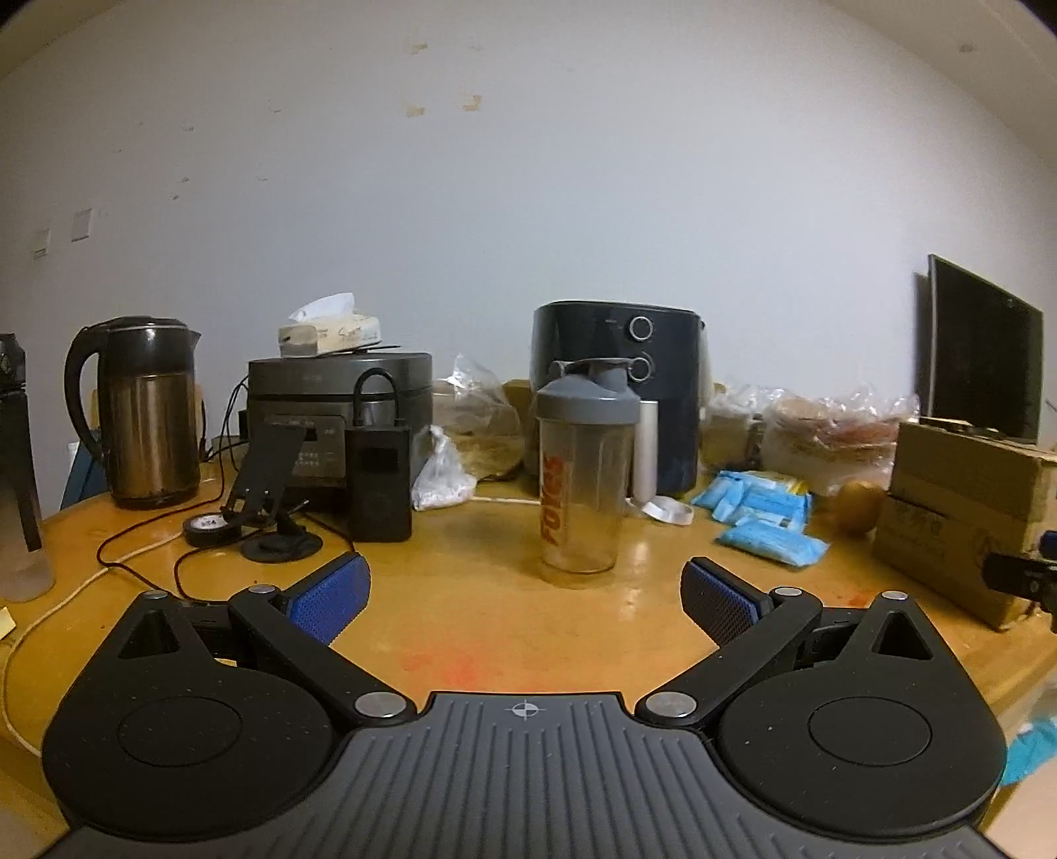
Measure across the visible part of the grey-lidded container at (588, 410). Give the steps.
True size ~ 8.0 cm
Edge pixels: (540, 465), (629, 465)
Apparent size = 629 - 540 = 89 px
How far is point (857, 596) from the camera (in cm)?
39.0
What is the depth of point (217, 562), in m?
0.424
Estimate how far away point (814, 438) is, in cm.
60.6
